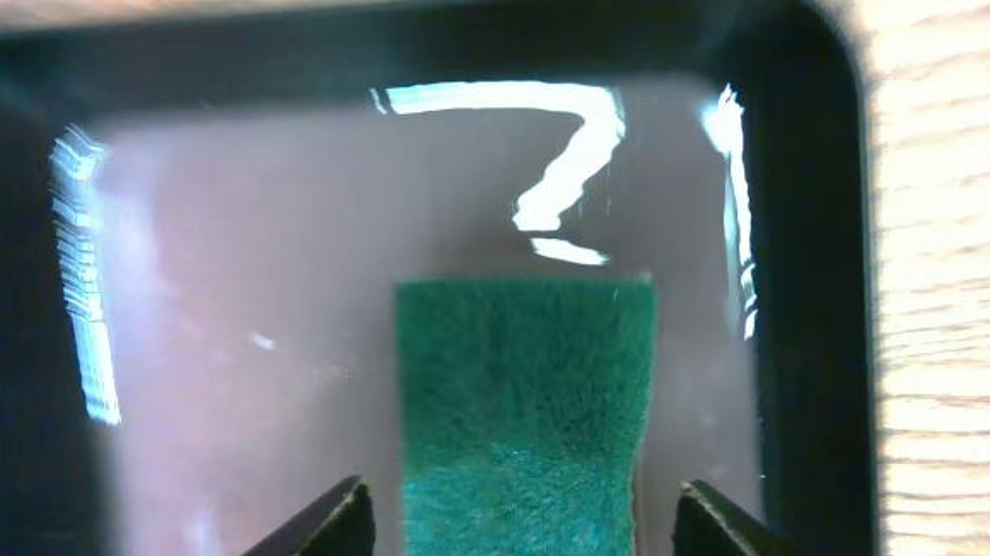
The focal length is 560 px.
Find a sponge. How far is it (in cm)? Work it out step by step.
Pixel: (524, 350)
Opposite edges: (405, 446), (637, 446)
Size in pixels = 637 − 405 = 232 px
Physical size ≈ 4.9 cm
Depth = focal length × physical size / size in pixels = 560 × 4.9 / 232 = 11.8 cm
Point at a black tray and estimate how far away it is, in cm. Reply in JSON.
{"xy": [62, 77], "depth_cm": 11.7}
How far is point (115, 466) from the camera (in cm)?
14.3
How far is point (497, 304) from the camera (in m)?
0.11
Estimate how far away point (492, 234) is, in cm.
14.1
